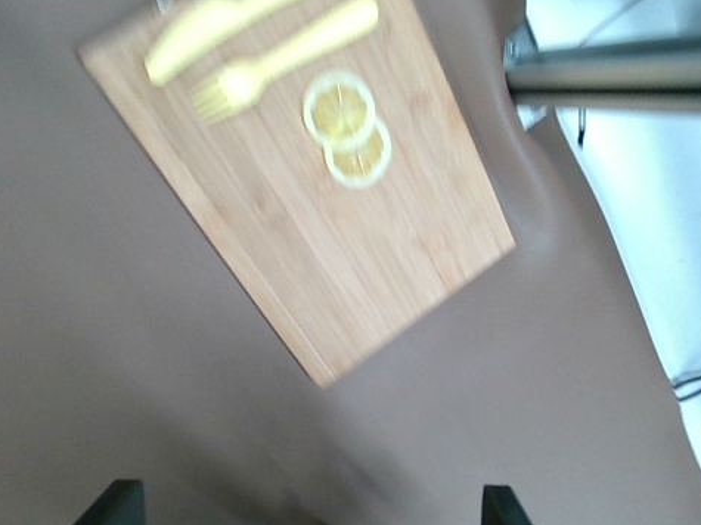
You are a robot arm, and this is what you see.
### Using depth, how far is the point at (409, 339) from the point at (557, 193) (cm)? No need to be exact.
21 cm

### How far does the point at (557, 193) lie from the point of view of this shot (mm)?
583 mm

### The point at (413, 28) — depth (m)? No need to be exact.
0.47 m

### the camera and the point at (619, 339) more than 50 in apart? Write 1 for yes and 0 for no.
0

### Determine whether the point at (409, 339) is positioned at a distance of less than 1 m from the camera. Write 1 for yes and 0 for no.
1

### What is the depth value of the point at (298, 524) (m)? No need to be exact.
0.57 m

